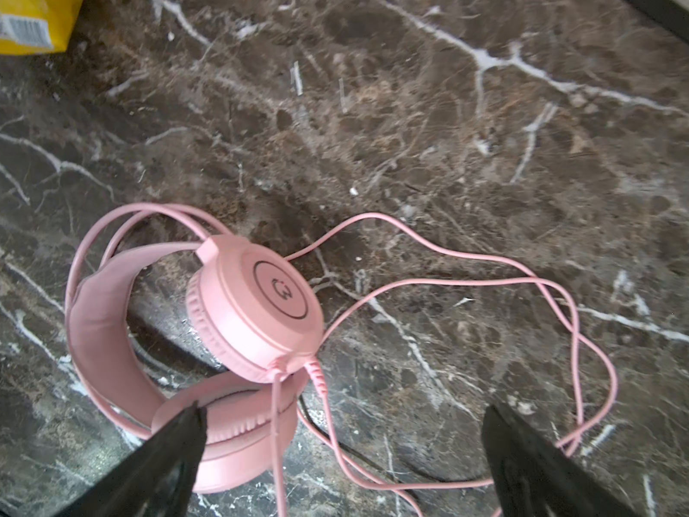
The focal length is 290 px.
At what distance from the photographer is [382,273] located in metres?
0.264

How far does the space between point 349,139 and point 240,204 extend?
11.3 cm

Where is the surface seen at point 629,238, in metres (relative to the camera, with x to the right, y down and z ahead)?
(0.247, -0.016, 0.250)

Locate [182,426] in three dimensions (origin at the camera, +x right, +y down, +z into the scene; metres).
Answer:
(-0.048, 0.046, 0.086)

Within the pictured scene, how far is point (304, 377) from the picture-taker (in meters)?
0.233

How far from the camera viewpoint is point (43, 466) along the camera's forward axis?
0.990 feet

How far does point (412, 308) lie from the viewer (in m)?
0.265

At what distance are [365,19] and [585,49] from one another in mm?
185

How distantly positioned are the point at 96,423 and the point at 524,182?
463mm

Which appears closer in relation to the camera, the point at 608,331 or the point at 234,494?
the point at 608,331

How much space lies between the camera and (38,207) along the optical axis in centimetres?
27.7

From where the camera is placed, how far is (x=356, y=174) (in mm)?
258

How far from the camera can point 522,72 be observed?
9.55 inches

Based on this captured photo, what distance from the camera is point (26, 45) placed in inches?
8.54

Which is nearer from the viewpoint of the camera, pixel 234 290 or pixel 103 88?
pixel 234 290

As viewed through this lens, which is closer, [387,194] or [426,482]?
[387,194]

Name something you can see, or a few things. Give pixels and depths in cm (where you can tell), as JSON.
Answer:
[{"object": "cable", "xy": [513, 282]}, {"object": "earcup", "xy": [262, 295], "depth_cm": 19.2}]

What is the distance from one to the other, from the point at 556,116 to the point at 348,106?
0.581ft
